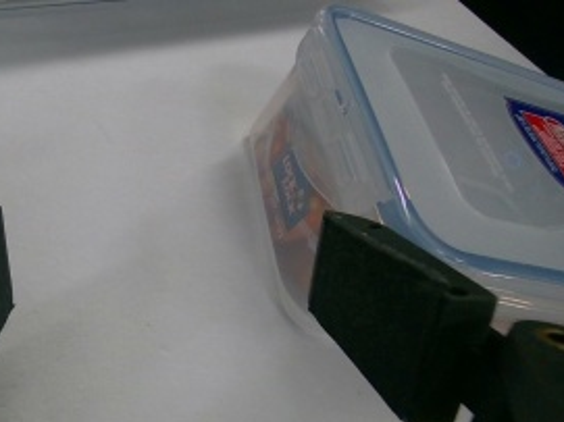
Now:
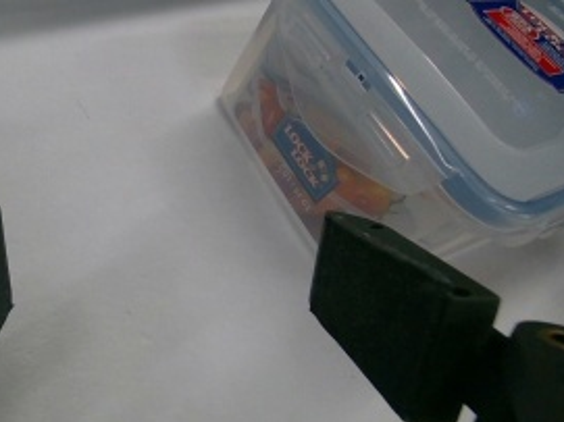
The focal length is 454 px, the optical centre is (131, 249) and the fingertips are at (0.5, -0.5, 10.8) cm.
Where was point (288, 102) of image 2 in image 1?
[291, 134]
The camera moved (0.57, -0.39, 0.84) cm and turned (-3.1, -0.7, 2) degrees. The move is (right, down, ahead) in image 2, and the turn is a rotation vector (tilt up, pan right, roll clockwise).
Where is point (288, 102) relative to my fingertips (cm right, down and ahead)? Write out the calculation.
Match in image 1: (291, 134)
Lens distortion: small
With the camera's turn undone = (291, 134) rotated by (3.1, 0.7, -2) degrees = (295, 101)
Parallax in x = 295 - 288 = 7 px, too small to triangulate
Estimated depth ≈ 17.8 cm
Right of the camera = (x - centre x) × depth / focal length = (288 - 131) × 17.8 / 454 = 6.2 cm
Down from the camera = (y - centre y) × depth / focal length = (102 - 249) × 17.8 / 454 = -5.8 cm
Offset = (right, down, depth) - fingertips = (6.2, -5.8, 17.8) - (0.5, -0.5, 10.8) = (5.7, -5.3, 7.0) cm
Would closing now pinch that exact spot? no
